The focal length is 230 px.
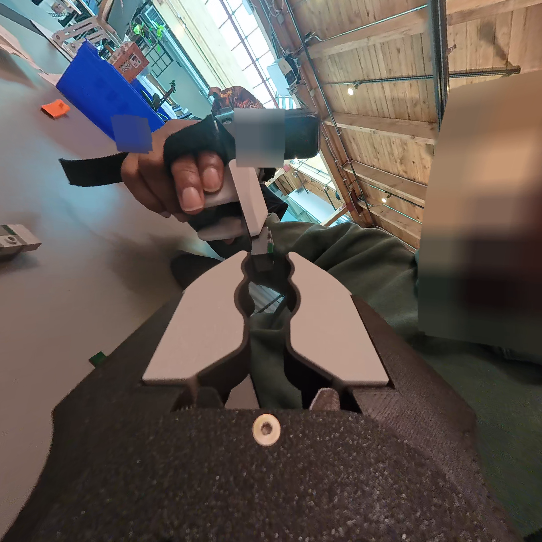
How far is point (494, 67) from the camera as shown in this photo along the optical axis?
87.71 inches

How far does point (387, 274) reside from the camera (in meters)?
0.368

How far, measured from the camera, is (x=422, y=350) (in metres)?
0.259

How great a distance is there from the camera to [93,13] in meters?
4.031

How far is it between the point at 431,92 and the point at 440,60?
0.934 m

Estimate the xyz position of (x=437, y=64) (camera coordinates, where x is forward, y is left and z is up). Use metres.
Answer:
(2.203, -1.578, 1.963)

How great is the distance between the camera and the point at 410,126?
343.7cm

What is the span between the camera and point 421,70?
2826mm

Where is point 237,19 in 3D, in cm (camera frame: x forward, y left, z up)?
(468.9, 67.9, 510.0)

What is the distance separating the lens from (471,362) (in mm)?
238

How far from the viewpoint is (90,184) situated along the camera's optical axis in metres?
0.200

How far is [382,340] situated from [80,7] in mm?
6553

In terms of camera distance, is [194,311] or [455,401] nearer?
[455,401]

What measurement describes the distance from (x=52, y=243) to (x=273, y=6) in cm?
562.7

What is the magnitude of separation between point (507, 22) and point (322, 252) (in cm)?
316.7

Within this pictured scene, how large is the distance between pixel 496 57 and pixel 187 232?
3.422 metres

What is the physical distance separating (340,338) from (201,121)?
160 mm

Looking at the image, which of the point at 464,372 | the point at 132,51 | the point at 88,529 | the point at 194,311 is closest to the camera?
the point at 88,529

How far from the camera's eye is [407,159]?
13.384 ft

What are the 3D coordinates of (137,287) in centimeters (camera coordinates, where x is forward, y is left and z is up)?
(22.6, 13.2, -1.6)

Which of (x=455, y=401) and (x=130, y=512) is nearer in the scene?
(x=130, y=512)

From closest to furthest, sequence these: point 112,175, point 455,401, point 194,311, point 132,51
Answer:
point 455,401 < point 194,311 < point 112,175 < point 132,51

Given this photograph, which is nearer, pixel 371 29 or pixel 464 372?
pixel 464 372
